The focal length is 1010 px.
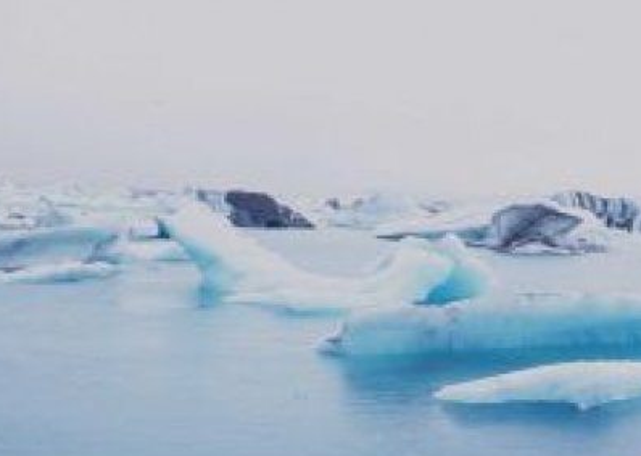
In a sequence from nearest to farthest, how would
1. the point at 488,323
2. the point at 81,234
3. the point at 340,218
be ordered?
1. the point at 488,323
2. the point at 81,234
3. the point at 340,218

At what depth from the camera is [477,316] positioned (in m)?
8.06

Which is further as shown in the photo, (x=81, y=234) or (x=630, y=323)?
(x=81, y=234)

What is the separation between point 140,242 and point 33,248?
7622 mm

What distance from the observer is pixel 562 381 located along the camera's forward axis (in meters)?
6.17

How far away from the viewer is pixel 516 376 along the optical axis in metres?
6.29

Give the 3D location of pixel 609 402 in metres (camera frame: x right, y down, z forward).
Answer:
(1.87, 1.13, 6.45)

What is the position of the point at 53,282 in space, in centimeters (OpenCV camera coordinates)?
(-372, 77, 1436)

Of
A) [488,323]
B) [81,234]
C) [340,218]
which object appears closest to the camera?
[488,323]

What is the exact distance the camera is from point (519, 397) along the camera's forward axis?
624cm

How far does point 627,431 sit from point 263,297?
6.69 meters

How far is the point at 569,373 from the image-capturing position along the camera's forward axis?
242 inches

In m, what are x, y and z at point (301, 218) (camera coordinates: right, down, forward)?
(-0.55, -0.29, 30.88)

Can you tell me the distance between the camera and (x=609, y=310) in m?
8.19

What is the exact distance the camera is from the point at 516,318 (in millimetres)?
8045

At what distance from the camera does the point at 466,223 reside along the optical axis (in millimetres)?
22601

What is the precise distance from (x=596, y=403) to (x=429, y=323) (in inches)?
79.6

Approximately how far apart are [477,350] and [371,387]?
1.57 metres

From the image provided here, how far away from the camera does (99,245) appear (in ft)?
51.1

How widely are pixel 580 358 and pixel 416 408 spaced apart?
2419 millimetres

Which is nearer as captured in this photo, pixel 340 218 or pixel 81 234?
pixel 81 234

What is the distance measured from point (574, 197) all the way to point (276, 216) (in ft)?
28.7

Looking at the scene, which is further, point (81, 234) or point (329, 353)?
point (81, 234)
